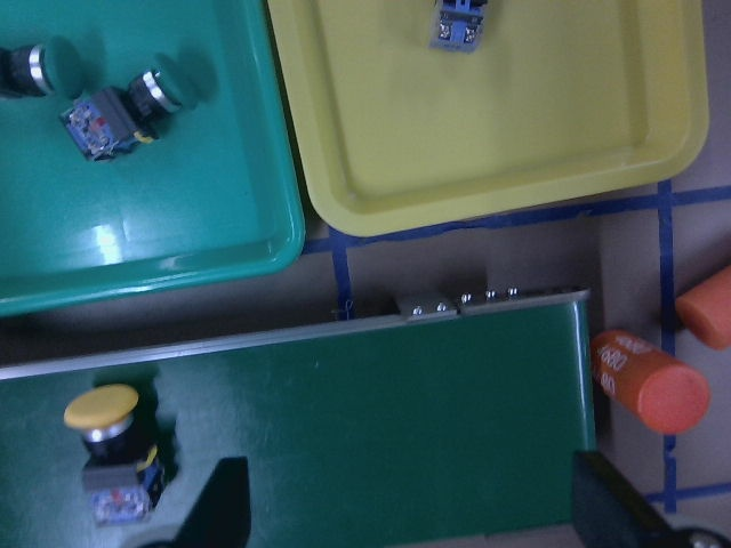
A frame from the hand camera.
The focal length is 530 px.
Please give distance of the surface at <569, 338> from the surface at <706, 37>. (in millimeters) around 229 mm
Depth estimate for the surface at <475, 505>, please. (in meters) around 0.338 m
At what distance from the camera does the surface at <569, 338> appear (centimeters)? around 32.1 cm
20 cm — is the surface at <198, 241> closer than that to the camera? nope
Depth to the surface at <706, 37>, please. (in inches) around 14.0 in
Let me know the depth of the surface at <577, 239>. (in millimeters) around 381 mm
